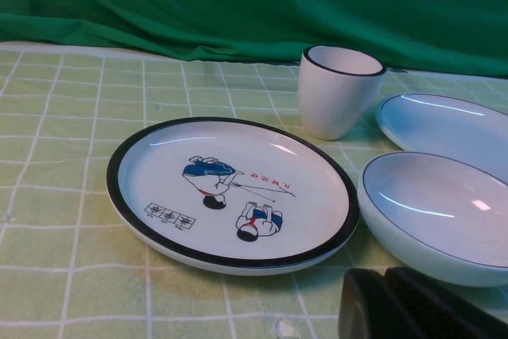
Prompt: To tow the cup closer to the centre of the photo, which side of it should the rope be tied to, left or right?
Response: Left.

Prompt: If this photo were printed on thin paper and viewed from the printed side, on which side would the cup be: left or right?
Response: Right.

